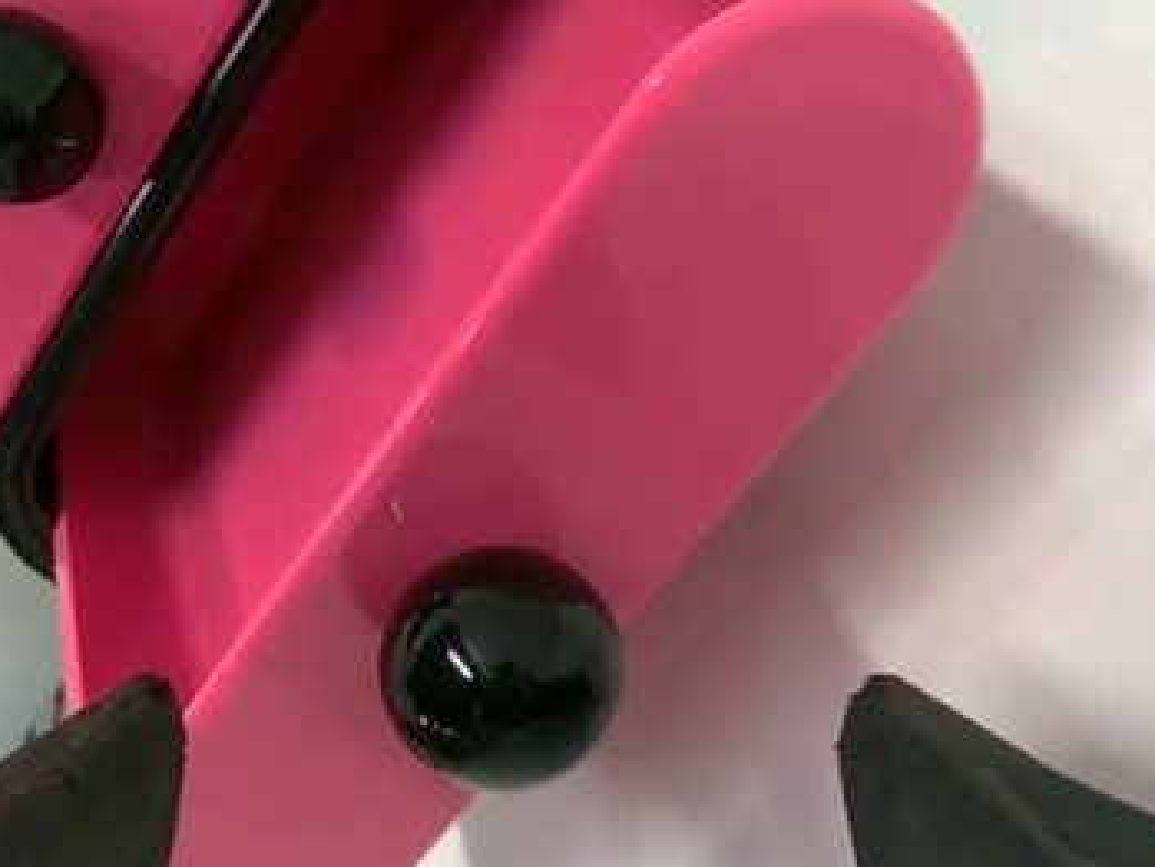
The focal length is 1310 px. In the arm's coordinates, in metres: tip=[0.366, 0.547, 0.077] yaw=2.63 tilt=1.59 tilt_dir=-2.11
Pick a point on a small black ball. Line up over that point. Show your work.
Small black ball: at (501, 660)
Where the gripper would land: (517, 710)
Offset right in the picture ≈ 0.000 m
Offset up in the picture ≈ 0.006 m
Picture right, in the arm's axes = (cos(yaw), sin(yaw)) = (cos(2.63), sin(2.63)) = (-0.872, 0.490)
Picture up, in the arm's axes = (-sin(yaw), cos(yaw)) = (-0.490, -0.872)
Move = offset right × picture right + offset up × picture up = 0.000 × (-0.872, 0.490) + 0.006 × (-0.490, -0.872) = (-0.003, -0.005) m
New position = tip + move = (0.366, 0.547) + (-0.003, -0.005) = (0.363, 0.542) m
Length of the move = √((-0.003)² + (-0.005)²) = 0.006 m
Already lined up (within 0.02 m)? 0.006 < 0.02, so yes
